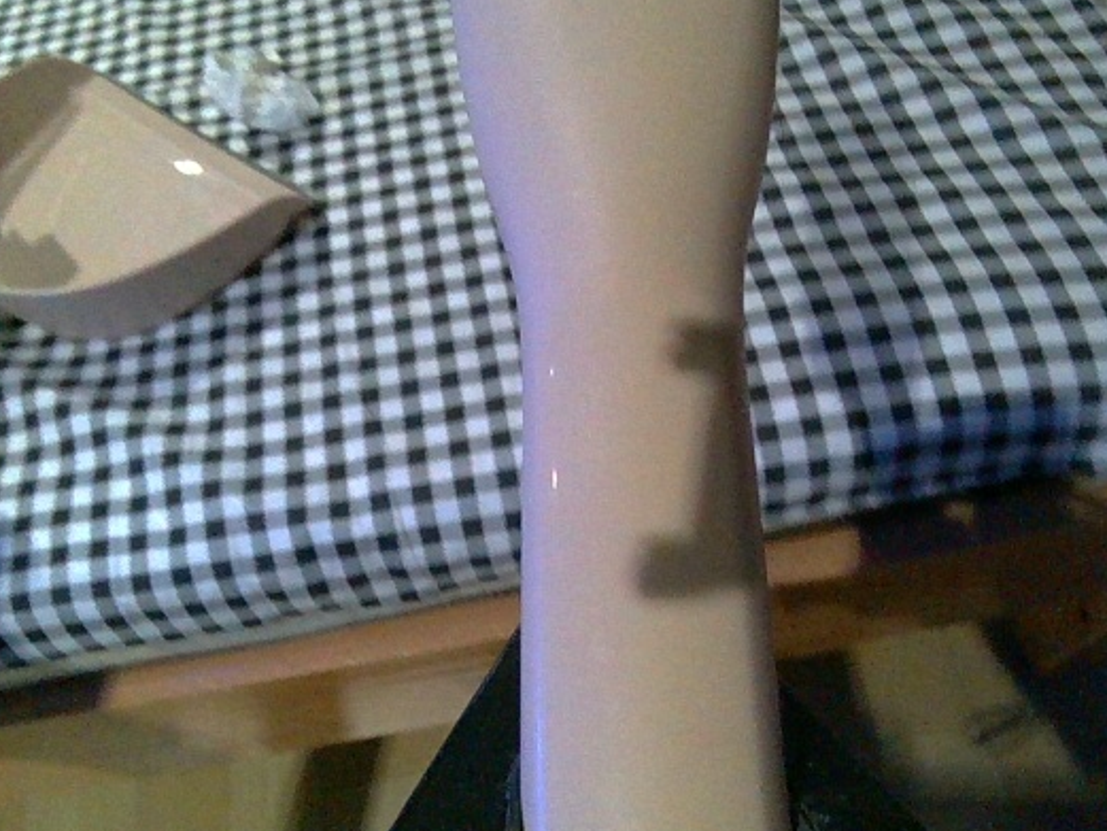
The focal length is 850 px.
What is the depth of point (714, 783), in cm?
7.0
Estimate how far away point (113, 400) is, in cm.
45.3
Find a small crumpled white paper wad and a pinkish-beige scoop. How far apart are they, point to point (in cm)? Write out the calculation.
Small crumpled white paper wad: at (258, 90), depth ≈ 52.4 cm
Pinkish-beige scoop: at (79, 200), depth ≈ 52.9 cm
Difference in the image plane ≈ 13.3 cm
Depth difference = 52.9 - 52.4 = 0.5 cm
Straight-line distance = sqrt(difference in the image plane^2 + depth difference^2) = sqrt(13.3^2 + 0.5^2) = 13.3 cm
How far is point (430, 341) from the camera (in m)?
0.446
